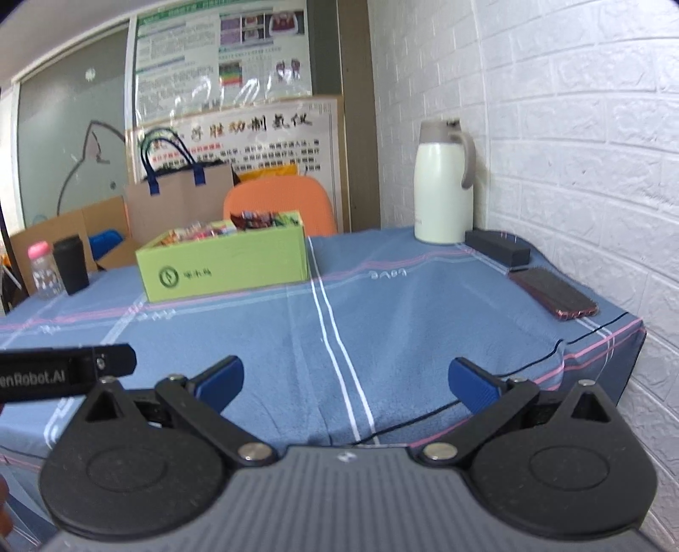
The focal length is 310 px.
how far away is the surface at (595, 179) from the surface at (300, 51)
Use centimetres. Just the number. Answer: 123.7
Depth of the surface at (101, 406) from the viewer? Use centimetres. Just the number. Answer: 6.2
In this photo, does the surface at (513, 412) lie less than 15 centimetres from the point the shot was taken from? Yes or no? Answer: yes
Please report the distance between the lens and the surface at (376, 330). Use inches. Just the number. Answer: 13.5
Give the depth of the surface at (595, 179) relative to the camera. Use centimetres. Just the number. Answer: 33.7
